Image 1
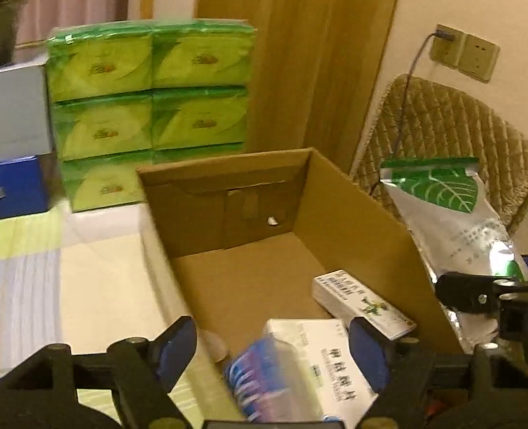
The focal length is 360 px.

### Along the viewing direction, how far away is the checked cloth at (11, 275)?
35.3 centimeters

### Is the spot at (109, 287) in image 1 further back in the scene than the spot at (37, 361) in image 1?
yes

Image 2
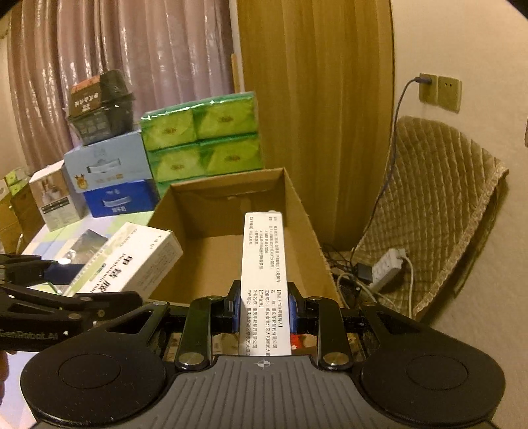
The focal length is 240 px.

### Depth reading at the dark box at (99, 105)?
43.4 centimeters

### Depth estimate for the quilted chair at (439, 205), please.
49.2 centimeters

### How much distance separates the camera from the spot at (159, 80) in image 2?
122.0 centimeters

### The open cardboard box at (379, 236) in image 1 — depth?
34.6 centimeters

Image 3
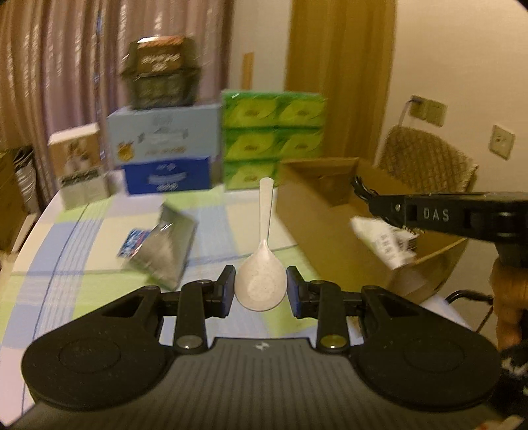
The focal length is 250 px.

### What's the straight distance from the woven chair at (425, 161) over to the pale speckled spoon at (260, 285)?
85.5 centimeters

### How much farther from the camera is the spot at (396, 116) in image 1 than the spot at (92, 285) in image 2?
61.3 centimeters

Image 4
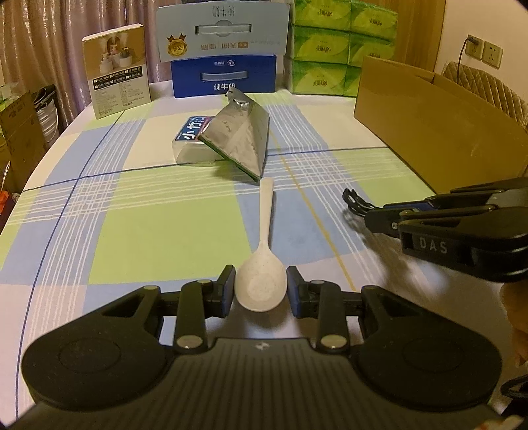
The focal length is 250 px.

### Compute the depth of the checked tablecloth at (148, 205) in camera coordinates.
23.7 centimeters

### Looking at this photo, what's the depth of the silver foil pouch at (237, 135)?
26.8 centimeters

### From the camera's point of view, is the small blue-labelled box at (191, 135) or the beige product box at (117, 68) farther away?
the beige product box

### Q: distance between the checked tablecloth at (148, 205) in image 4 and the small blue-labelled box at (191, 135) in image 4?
10.3 centimeters

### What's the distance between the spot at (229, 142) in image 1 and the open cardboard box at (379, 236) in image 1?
25.5 centimeters

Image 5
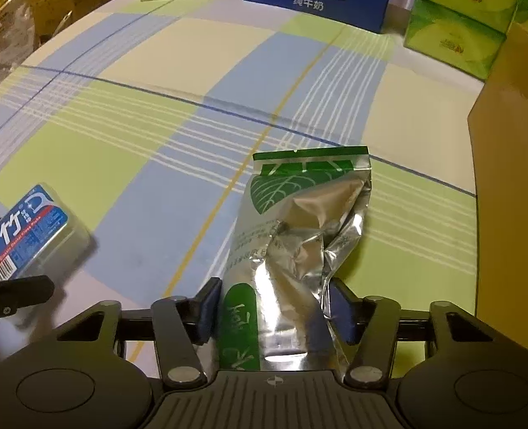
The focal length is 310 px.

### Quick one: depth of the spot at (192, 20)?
36.1 centimeters

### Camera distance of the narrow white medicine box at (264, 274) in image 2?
12.6 centimeters

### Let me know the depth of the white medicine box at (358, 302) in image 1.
34.2 centimeters

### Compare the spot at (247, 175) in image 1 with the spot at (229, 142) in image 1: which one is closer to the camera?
the spot at (247, 175) in image 1

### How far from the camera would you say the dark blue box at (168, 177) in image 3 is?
57.6 centimeters

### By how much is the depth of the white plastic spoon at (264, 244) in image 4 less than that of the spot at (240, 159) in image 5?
4.4 centimeters

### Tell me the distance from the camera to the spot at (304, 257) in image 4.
19.9 centimeters

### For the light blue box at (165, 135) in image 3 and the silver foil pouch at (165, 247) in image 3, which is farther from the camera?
the light blue box

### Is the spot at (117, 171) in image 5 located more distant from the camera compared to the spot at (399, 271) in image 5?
yes

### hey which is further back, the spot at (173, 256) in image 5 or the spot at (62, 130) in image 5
the spot at (62, 130) in image 5

